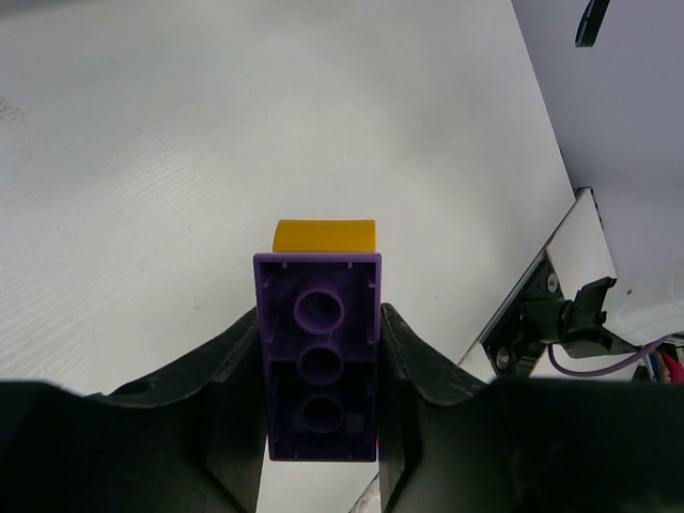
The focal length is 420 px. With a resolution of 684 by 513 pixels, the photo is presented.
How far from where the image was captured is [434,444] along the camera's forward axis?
0.06 meters

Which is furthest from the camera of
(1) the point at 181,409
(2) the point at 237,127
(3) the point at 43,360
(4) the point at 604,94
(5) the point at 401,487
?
(4) the point at 604,94

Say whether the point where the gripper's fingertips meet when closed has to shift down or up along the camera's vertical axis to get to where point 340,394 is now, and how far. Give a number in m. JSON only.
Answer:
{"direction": "down", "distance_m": 0.022}

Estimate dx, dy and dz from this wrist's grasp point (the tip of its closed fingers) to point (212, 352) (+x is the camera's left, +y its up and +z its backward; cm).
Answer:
(2.3, -0.3, 5.4)

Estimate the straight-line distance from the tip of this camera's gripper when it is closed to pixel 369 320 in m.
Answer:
0.03

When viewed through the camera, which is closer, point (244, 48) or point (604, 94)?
point (244, 48)

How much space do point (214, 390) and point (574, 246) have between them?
0.74 meters

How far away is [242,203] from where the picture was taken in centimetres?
34.6

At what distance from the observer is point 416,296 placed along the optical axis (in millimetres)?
472

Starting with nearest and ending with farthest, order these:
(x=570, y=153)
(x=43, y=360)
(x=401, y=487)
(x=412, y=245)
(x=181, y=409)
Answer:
(x=181, y=409)
(x=401, y=487)
(x=43, y=360)
(x=412, y=245)
(x=570, y=153)

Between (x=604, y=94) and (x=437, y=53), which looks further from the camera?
(x=604, y=94)

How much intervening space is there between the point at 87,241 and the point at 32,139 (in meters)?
0.07

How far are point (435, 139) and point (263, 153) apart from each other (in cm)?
22.9

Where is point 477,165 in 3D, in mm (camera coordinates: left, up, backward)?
(-180, 127, -540)

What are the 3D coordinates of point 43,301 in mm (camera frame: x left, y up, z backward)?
(189, -25, -264)

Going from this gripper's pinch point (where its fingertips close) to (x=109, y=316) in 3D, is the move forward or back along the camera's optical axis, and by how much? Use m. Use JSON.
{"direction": "forward", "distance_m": 0.138}

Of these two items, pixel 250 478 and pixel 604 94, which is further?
pixel 604 94

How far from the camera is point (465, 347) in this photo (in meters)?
0.53

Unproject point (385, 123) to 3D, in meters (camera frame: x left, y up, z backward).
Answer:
(-0.050, 0.148, -0.441)

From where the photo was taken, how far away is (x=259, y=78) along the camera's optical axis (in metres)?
0.35

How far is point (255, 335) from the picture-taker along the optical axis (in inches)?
4.40

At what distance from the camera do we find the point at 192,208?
1.054 feet

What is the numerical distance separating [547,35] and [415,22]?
0.29 metres

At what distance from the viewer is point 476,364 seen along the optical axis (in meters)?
0.53

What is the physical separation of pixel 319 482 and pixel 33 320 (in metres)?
0.28

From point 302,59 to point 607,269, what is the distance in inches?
27.15

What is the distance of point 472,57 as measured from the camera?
1.748ft
